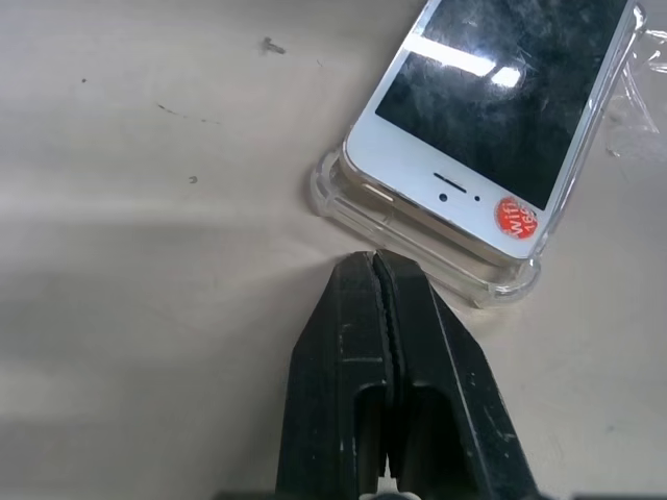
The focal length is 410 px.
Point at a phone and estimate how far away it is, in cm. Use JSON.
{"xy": [469, 135], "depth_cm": 10.6}
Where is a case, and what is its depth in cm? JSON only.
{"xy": [490, 285], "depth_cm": 10.1}
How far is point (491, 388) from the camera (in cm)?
6.1
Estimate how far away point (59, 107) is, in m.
0.109
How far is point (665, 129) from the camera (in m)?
0.120
